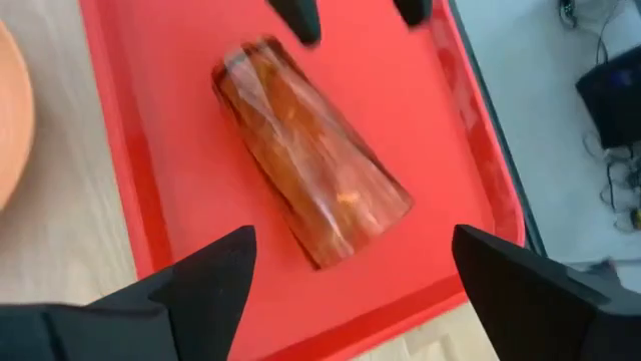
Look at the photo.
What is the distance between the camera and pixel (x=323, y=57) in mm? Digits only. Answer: 309
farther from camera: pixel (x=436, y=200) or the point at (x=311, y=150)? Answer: pixel (x=436, y=200)
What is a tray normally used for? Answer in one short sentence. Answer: It is used for holding or carrying things.
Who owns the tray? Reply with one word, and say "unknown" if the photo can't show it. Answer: Unknown
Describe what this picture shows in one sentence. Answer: A shiny brown, roughly rectangular object lies in a red tray on a light wooden surface, with black gripper parts at the edges of the view.
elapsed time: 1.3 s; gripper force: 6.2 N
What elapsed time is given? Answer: 1.3 s
